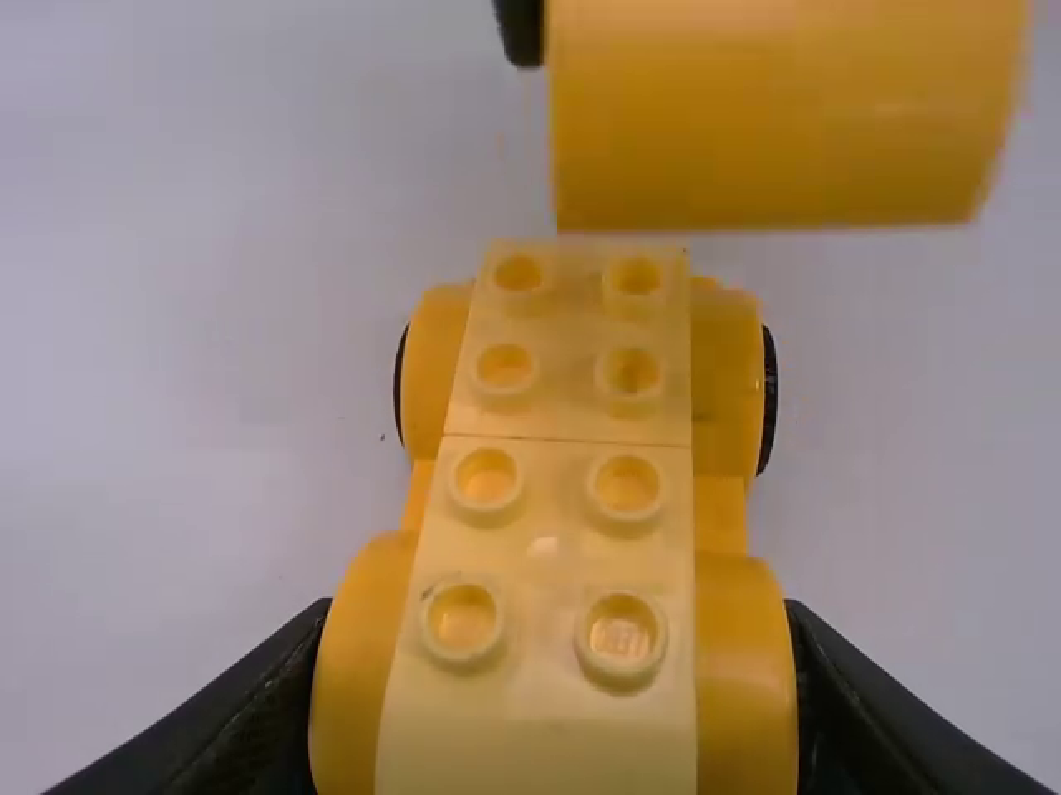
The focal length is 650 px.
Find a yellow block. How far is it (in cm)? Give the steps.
Location: (705, 111)
Edge pixels: (551, 114), (1008, 114)
Apparent span = 1008 - 551 = 457 px
True span ≈ 3.1 cm
Distance from the camera = focal length × true span / apparent span = 650 × 3.1 / 457 = 4.4 cm
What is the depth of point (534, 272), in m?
0.099
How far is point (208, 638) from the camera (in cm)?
10.8
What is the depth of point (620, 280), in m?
0.097
